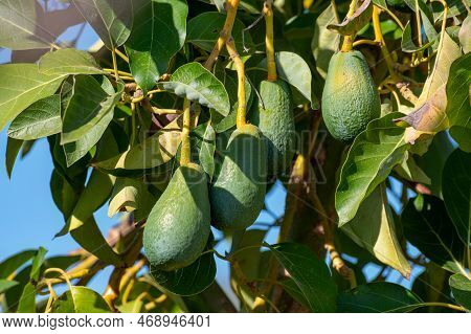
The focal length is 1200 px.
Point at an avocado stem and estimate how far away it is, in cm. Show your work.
Position in the image: (240, 82)
Edges: (231, 37), (243, 125)
Size in the image = sqrt((243 - 231)**2 + (125 - 37)**2) = 89 px
True size ~ 9.4 cm
Depth = focal length * true size / size in the image = 1200 * 9.4 / 89 = 126.7 cm
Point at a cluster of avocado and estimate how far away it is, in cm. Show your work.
Position in the image: (252, 164)
Edges: (146, 252), (367, 68)
Size in the image = sqrt((367 - 146)**2 + (252 - 68)**2) = 288 px
True size ~ 29.2 cm
Depth = focal length * true size / size in the image = 1200 * 29.2 / 288 = 121.7 cm
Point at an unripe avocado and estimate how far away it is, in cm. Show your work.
Position in the image: (179, 221)
Edges: (163, 269), (197, 164)
Size in the image = sqrt((197 - 163)**2 + (269 - 164)**2) = 110 px
True size ~ 10.8 cm
Depth = focal length * true size / size in the image = 1200 * 10.8 / 110 = 117.8 cm
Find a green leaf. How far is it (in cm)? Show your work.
Position in the image: (368, 164)
Edges: (339, 225), (399, 113)
Size in the image = sqrt((399 - 339)**2 + (225 - 113)**2) = 127 px
True size ~ 13.6 cm
Depth = focal length * true size / size in the image = 1200 * 13.6 / 127 = 128.5 cm
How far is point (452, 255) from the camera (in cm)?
164.1
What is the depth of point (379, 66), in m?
1.656
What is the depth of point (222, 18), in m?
1.347
